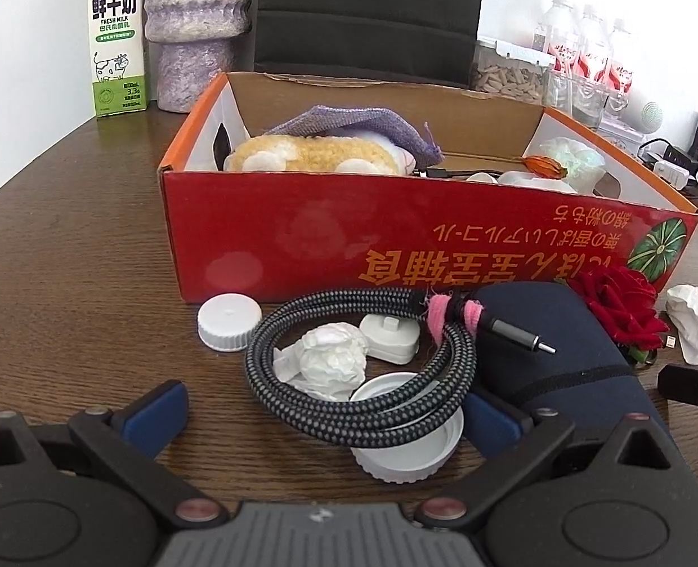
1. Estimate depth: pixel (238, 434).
14.4 centimeters.
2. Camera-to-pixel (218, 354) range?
17.4 centimeters.
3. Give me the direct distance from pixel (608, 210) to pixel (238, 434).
20.8 centimeters.
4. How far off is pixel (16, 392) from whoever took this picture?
13.7 centimeters.
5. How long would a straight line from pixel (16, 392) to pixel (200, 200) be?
12.0 centimeters.
